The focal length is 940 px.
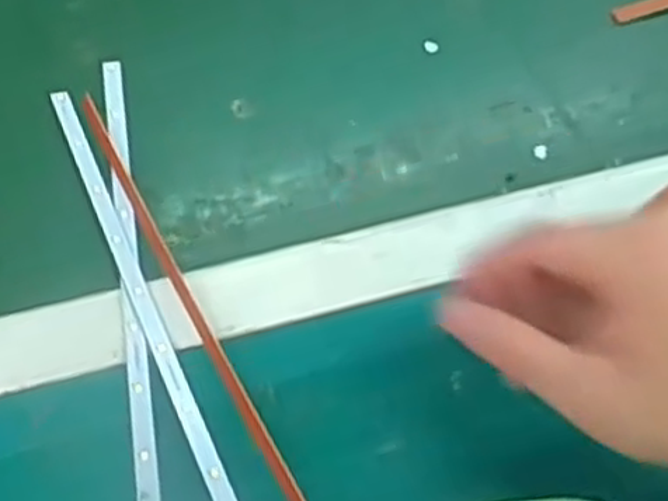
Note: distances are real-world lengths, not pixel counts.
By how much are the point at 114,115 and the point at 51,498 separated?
0.214 m

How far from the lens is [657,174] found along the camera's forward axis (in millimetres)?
515

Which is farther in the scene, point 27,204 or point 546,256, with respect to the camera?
point 27,204

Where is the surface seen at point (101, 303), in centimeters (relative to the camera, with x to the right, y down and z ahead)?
(-11.4, 2.6, 45.1)

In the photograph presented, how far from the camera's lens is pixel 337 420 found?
0.436 meters

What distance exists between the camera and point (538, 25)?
0.574 metres

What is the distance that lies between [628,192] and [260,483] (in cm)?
24.4

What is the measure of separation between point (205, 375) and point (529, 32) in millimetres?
290

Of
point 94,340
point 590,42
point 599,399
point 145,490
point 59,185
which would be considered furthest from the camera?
point 590,42

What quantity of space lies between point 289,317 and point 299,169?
0.100 m

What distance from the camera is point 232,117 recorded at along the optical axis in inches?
20.49

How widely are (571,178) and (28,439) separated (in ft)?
1.008

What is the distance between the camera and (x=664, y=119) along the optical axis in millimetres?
542

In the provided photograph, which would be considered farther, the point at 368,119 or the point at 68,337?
the point at 368,119

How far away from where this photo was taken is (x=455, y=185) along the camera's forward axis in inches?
20.08

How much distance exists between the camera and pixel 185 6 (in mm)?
559

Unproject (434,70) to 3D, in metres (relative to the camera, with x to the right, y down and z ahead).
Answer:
(0.056, -0.102, 0.549)

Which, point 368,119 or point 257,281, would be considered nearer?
point 257,281

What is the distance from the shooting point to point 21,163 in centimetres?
49.1

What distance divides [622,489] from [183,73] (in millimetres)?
317

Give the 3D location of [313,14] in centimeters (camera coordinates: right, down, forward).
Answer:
(-1.3, -13.9, 56.1)

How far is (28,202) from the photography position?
1.575ft

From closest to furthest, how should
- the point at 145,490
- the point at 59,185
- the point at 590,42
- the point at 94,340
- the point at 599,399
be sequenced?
the point at 599,399, the point at 145,490, the point at 94,340, the point at 59,185, the point at 590,42
